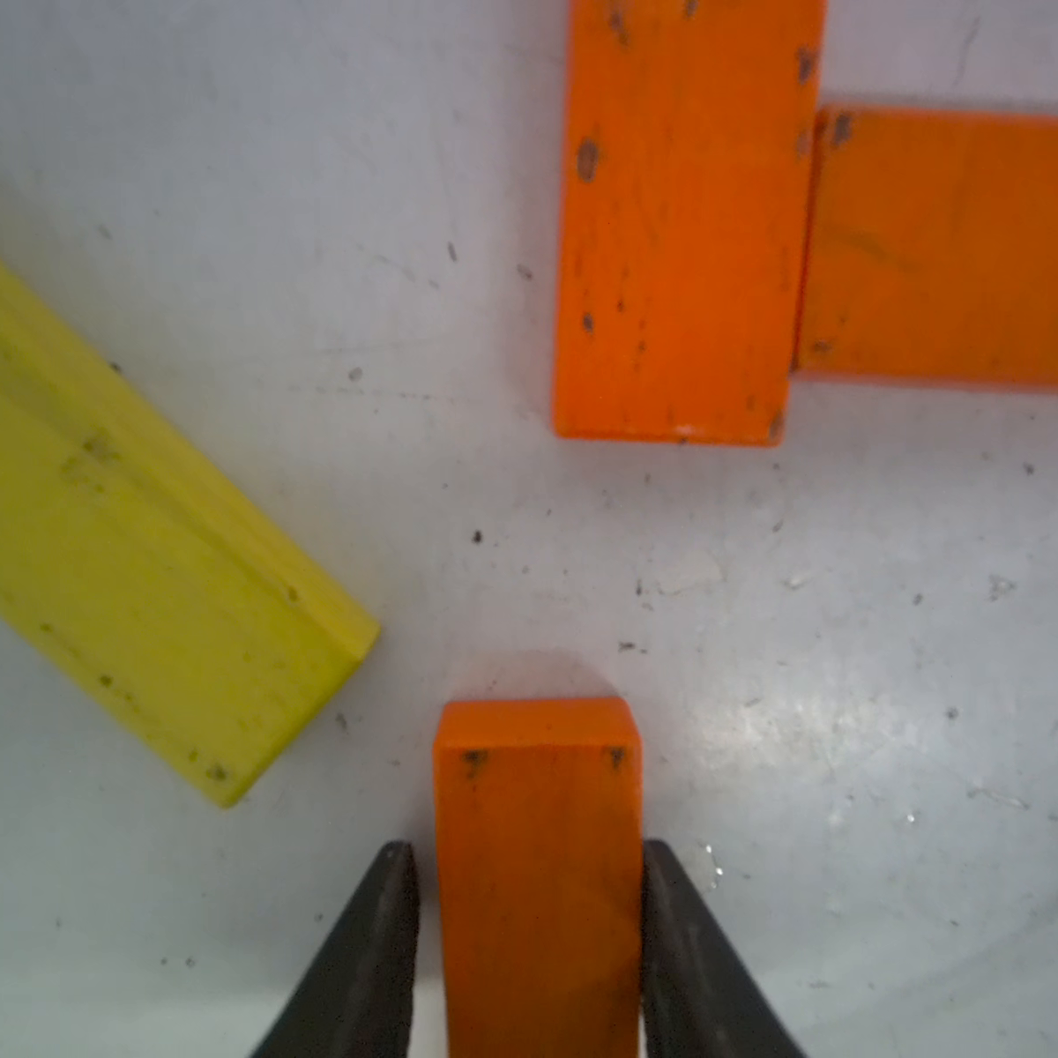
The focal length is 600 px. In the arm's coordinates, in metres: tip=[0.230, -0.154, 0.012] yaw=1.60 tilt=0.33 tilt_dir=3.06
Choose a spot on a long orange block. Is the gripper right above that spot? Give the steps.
Long orange block: at (1026, 251)
Going straight down, the gripper lands at: (512, 867)
Gap right in the image ≈ 0.058 m
Gap up in the image ≈ 0.084 m
Image right, in the arm's axes = (cos(yaw), sin(yaw)) = (cos(1.60), sin(1.60)) = (-0.029, 1.000)
Image up, in the arm's axes = (-sin(yaw), cos(yaw)) = (-1.000, -0.029)
Move = gap right · image right + gap up · image up = 0.058 · (-0.029, 1.000) + 0.084 · (-1.000, -0.029) = (-0.086, 0.056) m
Target = tip + move = (0.230, -0.154) + (-0.086, 0.056) = (0.144, -0.098) m
Distance to move = √((-0.086)² + 0.056²) = 0.103 m
Lined up (within 0.02 m)? 0.103 ≥ 0.02, so no
